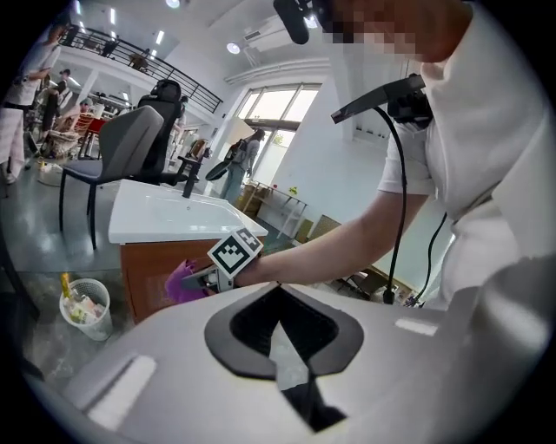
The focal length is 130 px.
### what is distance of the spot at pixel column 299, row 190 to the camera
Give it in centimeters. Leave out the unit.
288.4

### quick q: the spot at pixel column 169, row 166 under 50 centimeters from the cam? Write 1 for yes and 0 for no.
0

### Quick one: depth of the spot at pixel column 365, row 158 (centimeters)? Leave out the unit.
223.4

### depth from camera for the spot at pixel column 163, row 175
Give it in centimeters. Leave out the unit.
87.5

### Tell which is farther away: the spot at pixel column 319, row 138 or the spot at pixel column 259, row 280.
spot at pixel column 319, row 138

